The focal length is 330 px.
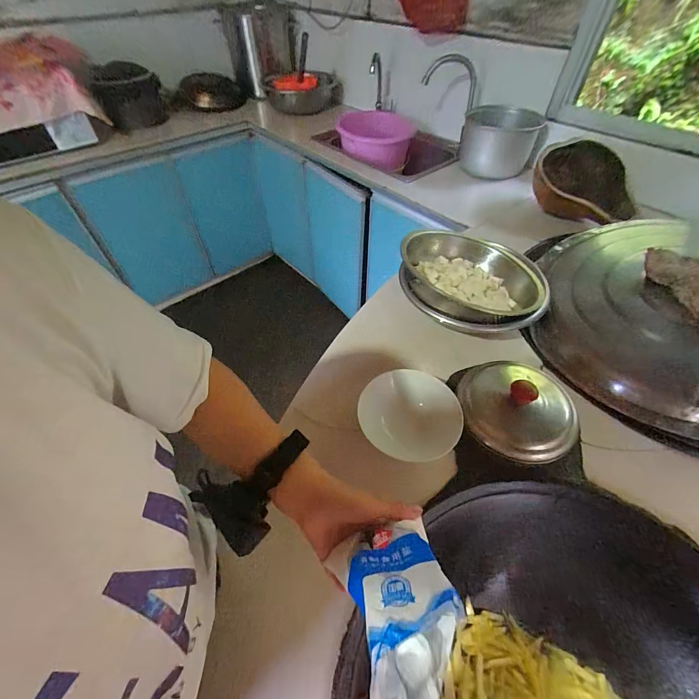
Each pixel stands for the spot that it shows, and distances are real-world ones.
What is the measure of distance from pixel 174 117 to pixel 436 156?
1.050 meters

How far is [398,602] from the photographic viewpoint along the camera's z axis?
10.14 inches

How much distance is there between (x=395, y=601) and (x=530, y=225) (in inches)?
40.80

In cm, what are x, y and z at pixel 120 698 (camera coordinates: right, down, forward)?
(-11.6, 17.7, 17.0)

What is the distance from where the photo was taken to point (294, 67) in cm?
173.3

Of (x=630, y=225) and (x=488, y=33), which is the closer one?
(x=630, y=225)

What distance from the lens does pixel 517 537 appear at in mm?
481

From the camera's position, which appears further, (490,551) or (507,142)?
(507,142)

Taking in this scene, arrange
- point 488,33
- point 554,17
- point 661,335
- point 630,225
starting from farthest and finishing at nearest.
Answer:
point 488,33 → point 554,17 → point 630,225 → point 661,335

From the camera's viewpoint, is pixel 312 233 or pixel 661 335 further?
pixel 312 233

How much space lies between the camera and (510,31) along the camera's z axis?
1.005 m

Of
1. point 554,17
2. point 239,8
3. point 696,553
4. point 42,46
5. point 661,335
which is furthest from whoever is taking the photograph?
point 239,8

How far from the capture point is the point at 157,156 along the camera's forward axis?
52.71 inches

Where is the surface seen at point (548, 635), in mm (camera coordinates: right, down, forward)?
(273, 392, 458)

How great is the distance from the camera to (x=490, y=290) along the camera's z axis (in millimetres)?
684

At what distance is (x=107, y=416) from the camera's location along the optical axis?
18.0 cm

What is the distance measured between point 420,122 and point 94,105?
124.7 cm

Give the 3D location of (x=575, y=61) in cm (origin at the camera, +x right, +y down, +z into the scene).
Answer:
(61.7, -78.7, 91.5)

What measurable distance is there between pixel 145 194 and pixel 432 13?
4.126 ft

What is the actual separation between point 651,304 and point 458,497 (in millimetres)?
490

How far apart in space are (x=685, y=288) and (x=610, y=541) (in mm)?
438

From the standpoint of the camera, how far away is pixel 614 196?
878mm

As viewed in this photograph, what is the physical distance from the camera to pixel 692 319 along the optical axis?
54.6 cm
